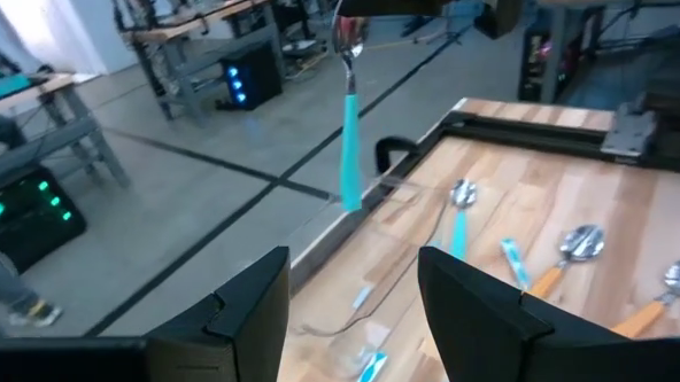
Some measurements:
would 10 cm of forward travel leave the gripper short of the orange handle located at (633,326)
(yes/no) Yes
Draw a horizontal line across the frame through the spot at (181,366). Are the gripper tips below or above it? Above
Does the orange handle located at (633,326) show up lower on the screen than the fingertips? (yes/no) Yes
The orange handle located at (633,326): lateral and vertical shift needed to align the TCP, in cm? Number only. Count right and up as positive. [32.6, -20.9]
